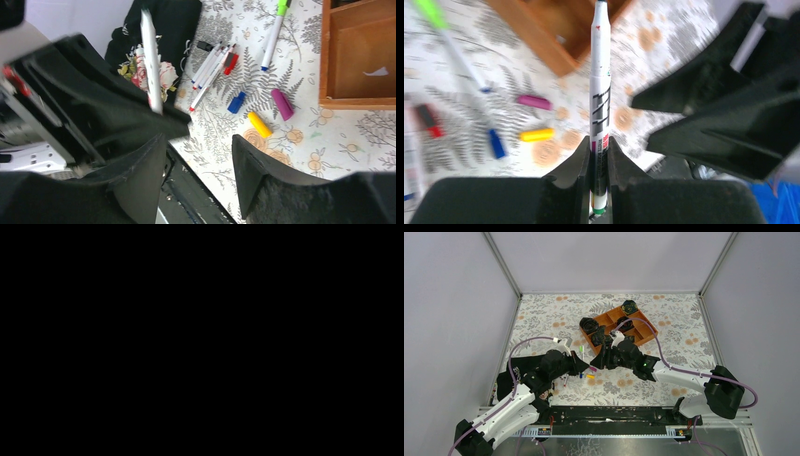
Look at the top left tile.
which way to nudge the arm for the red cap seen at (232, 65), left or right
right
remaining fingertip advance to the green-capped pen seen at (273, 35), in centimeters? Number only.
16.8
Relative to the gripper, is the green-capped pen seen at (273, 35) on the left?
no
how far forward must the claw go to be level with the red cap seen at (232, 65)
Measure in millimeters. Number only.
172
